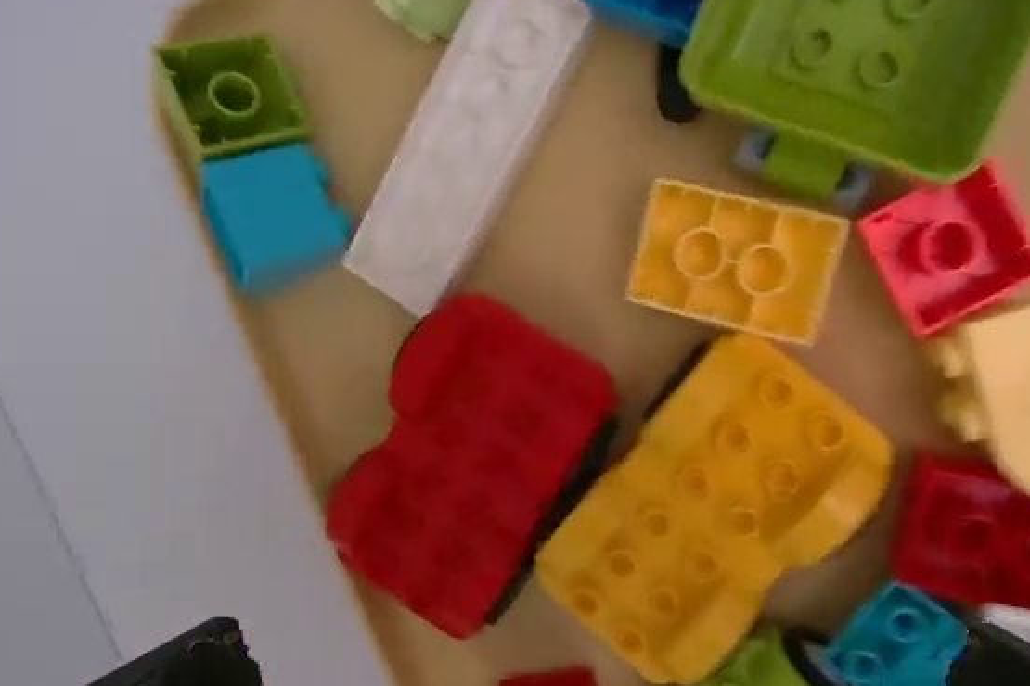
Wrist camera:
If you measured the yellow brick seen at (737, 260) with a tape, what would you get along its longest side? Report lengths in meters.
about 0.049 m

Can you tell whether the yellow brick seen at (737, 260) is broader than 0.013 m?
yes

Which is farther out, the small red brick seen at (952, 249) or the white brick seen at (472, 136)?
the white brick

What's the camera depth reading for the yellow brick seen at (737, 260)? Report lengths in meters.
about 0.182 m

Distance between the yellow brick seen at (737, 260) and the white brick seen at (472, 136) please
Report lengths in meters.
about 0.082 m

